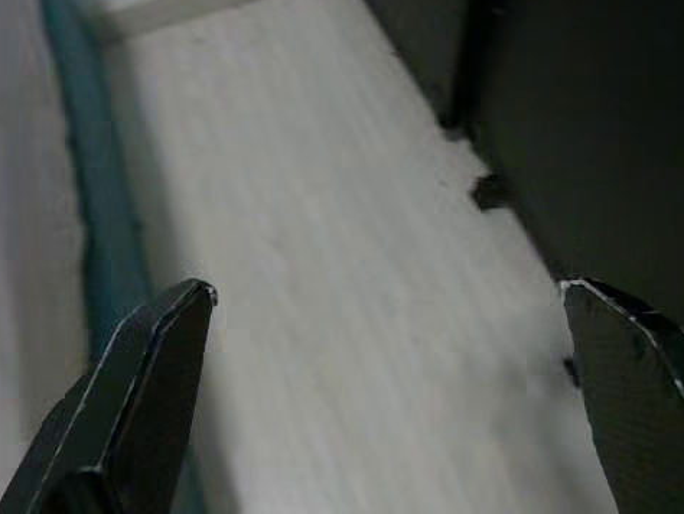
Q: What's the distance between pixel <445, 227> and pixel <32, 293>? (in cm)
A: approx. 56.6cm
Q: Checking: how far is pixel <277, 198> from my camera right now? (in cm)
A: approx. 90.9cm
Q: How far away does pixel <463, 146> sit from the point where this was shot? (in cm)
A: approx. 92.5cm
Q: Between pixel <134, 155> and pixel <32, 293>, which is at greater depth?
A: pixel <134, 155>
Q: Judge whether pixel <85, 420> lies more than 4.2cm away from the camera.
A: yes
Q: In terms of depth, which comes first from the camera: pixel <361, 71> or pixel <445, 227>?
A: pixel <445, 227>
